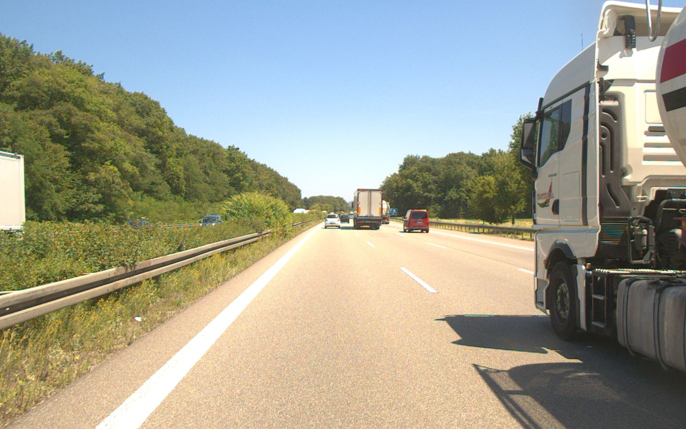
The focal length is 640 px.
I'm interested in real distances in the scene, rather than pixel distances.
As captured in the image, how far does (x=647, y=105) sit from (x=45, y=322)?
22.0ft

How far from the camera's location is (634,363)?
260 inches

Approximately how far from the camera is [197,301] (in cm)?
1119

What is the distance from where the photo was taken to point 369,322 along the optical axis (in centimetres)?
905

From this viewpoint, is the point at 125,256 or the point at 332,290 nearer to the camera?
the point at 125,256

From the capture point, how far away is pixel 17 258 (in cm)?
807

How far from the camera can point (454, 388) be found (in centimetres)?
568

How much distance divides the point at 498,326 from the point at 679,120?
11.8ft

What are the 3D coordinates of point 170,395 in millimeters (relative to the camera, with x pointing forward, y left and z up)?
(5323, 1435, -1434)

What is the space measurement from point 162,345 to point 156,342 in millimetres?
190

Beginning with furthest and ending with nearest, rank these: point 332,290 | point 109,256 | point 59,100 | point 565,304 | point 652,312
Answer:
point 59,100, point 332,290, point 109,256, point 565,304, point 652,312

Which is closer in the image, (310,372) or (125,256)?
(310,372)

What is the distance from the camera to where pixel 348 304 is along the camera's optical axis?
10772mm

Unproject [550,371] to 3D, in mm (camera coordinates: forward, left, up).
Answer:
(6299, -2043, -1471)

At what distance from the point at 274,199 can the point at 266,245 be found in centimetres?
990

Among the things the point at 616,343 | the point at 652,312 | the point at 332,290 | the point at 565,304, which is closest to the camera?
the point at 652,312

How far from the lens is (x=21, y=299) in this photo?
623cm

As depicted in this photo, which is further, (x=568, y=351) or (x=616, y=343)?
(x=568, y=351)

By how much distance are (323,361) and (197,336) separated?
198 centimetres

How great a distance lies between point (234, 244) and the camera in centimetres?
1997

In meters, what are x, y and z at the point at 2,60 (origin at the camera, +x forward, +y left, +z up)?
(68.55, 36.53, 15.77)

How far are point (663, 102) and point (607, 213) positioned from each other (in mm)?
1253

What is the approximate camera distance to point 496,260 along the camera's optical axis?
2104 cm
